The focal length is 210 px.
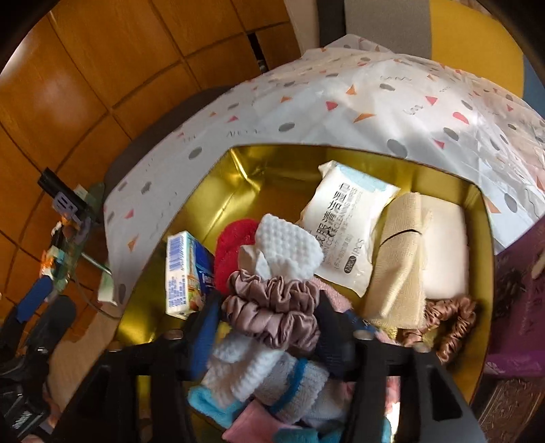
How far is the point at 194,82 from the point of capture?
72.5 centimetres

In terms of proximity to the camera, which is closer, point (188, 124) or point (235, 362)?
point (235, 362)

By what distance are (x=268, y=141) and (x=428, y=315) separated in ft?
0.996

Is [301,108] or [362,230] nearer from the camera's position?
[362,230]

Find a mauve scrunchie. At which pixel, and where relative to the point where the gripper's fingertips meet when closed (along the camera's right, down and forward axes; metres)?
(273, 307), offset (0.001, -0.003, -0.033)

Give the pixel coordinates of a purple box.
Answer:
[521,307]

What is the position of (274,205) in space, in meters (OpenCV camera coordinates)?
(0.007, -0.037, 0.233)

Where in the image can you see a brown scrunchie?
[453, 320]

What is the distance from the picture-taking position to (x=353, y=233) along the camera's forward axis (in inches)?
5.77

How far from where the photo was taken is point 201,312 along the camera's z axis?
89mm

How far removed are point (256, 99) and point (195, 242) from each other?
1.219 ft

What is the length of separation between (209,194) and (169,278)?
110 millimetres

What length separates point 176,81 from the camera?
669mm

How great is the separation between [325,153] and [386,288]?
140mm

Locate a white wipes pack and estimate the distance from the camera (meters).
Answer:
(347, 225), 0.149 meters

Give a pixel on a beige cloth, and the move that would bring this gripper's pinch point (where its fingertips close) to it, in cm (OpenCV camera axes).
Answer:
(399, 266), offset (8.4, -1.8, -1.3)

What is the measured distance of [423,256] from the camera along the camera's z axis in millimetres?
116

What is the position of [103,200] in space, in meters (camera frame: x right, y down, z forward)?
(-0.472, -0.107, 0.456)

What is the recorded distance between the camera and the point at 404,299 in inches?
4.32

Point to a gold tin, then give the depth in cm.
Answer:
(238, 191), 26.0 cm

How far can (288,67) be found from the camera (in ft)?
1.758

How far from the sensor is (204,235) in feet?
0.772

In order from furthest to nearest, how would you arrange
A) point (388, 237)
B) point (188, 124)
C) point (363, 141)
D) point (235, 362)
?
point (188, 124) > point (363, 141) > point (388, 237) > point (235, 362)
